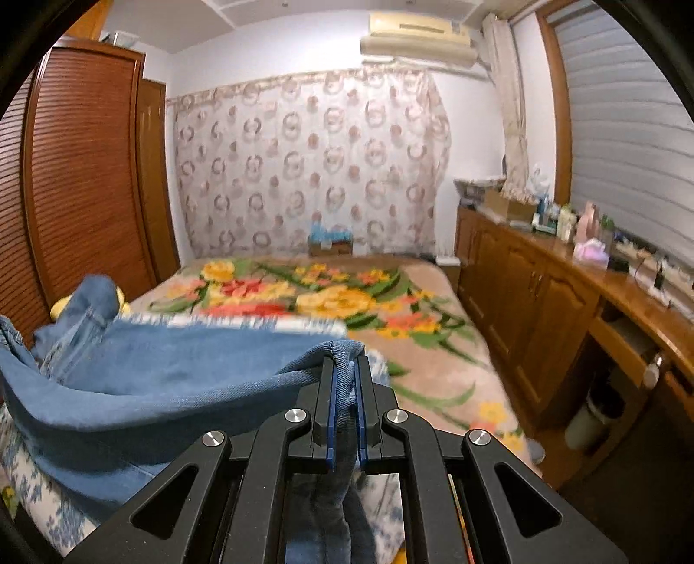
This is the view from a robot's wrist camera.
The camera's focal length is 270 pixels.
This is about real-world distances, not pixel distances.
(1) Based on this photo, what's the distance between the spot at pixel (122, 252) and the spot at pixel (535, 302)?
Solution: About 78.3 in
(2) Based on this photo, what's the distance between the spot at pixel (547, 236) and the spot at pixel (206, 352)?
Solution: About 61.2 in
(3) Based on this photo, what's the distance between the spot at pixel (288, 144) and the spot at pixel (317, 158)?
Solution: About 10.0 in
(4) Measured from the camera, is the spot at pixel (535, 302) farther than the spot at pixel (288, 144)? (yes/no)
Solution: No
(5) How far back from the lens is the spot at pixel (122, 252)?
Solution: About 39.3 in
